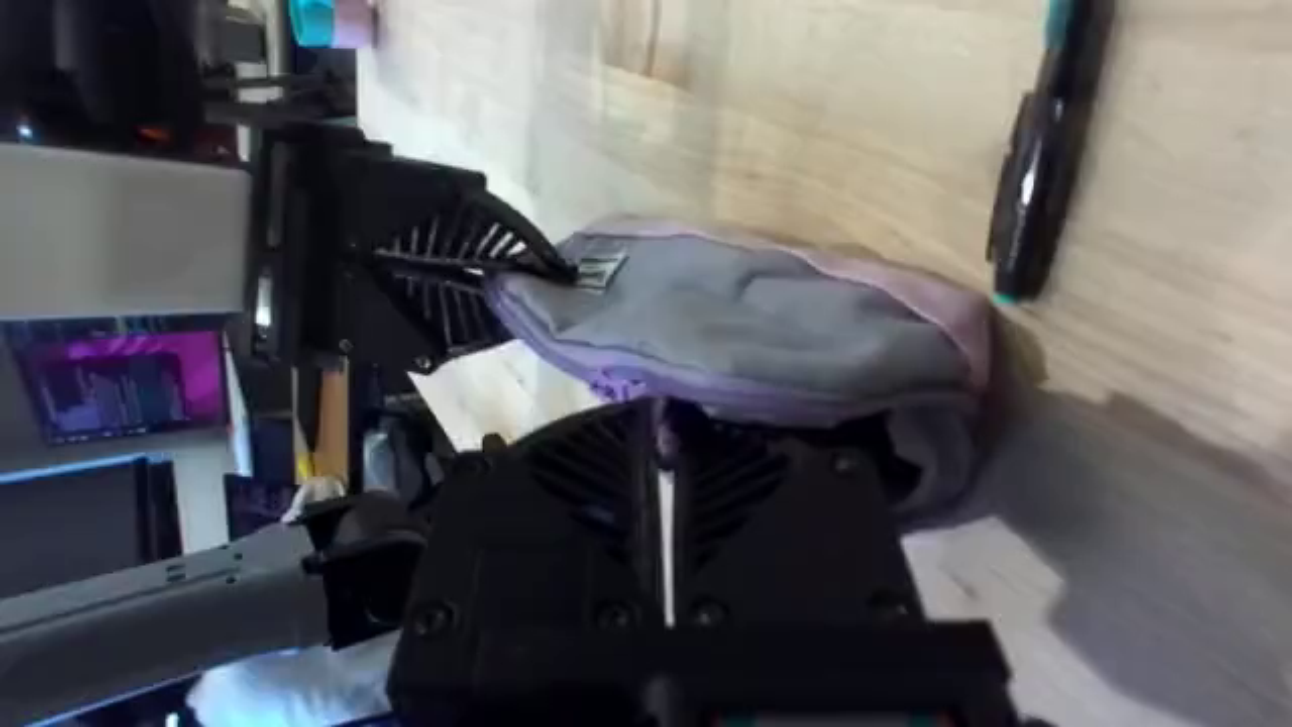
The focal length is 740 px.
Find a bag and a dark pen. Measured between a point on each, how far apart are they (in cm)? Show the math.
Bag: pixel (800, 340), depth ≈ 20.7 cm
Dark pen: pixel (1052, 124), depth ≈ 19.4 cm
Difference in the image plane ≈ 8.5 cm
Depth difference = 20.7 − 19.4 = 1.3 cm
Straight-line distance = √(difference in the image plane² + depth difference²) = √(8.5² + 1.3²) = 8.6 cm
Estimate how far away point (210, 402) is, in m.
1.818
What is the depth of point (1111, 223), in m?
0.193
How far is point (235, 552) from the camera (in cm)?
41.1
